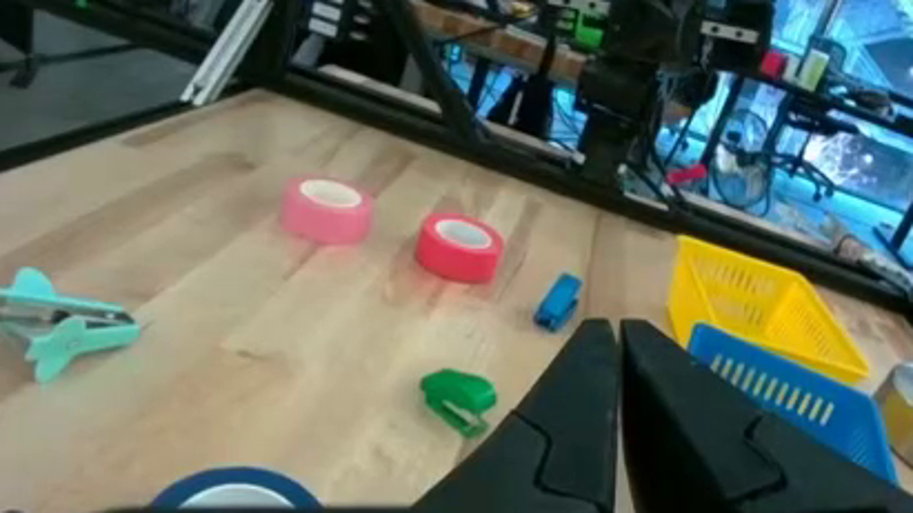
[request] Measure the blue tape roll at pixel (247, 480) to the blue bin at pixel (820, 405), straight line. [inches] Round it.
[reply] 12 in
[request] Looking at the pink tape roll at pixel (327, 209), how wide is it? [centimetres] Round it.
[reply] 6 cm
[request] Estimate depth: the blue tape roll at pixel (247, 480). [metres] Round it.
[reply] 0.26 m
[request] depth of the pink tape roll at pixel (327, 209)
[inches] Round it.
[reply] 19 in
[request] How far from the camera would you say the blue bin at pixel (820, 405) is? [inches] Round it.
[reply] 17 in
